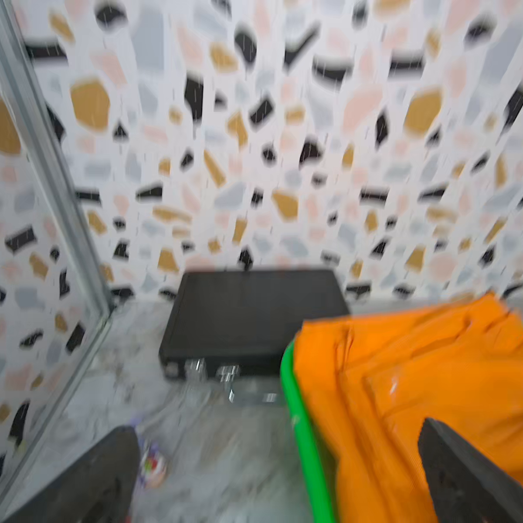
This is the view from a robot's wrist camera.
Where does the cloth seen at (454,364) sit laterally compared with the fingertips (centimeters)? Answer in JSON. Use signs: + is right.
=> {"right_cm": 19.4}
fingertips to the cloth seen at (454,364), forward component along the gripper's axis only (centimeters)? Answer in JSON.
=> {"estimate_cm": 18.2}
